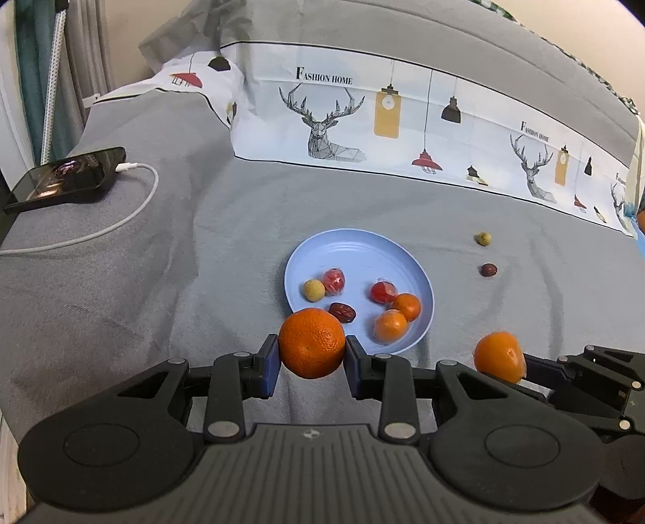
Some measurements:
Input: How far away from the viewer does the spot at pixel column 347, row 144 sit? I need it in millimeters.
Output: 610 mm
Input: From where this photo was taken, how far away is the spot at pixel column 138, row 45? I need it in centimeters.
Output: 49.4 cm
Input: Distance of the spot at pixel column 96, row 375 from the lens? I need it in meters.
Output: 0.171 m
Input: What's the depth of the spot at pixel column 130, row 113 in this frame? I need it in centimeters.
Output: 32.3 cm
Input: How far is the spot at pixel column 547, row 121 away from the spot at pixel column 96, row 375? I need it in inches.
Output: 41.9 in
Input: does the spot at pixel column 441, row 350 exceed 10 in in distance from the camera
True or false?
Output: True
